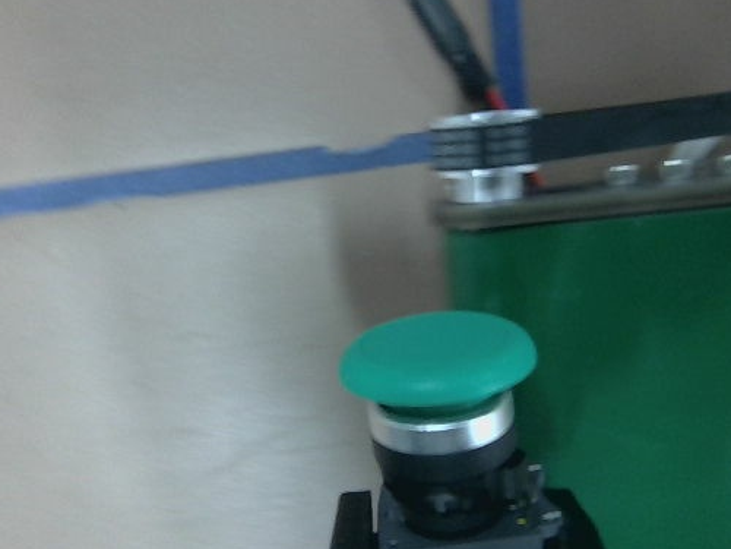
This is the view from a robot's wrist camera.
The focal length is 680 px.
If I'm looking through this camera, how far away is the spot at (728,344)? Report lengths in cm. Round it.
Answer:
17 centimeters
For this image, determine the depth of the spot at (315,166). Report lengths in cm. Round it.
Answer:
22 centimeters
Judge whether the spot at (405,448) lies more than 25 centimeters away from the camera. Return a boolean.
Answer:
false
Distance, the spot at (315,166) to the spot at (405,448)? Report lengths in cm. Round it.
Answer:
12 centimeters
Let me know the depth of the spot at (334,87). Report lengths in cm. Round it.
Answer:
22 centimeters
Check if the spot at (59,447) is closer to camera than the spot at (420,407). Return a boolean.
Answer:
false
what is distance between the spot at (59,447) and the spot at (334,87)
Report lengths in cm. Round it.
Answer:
16 centimeters
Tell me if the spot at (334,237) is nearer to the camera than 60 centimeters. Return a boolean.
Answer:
true
